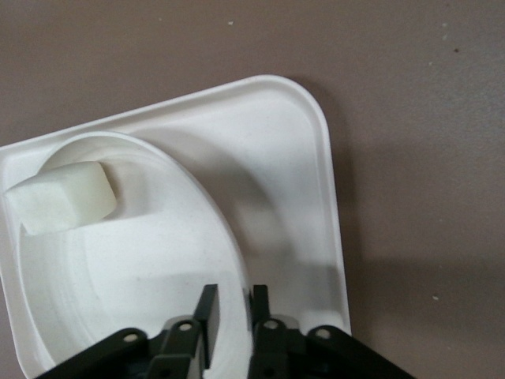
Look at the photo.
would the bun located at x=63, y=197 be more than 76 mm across no
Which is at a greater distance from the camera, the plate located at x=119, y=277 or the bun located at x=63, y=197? the plate
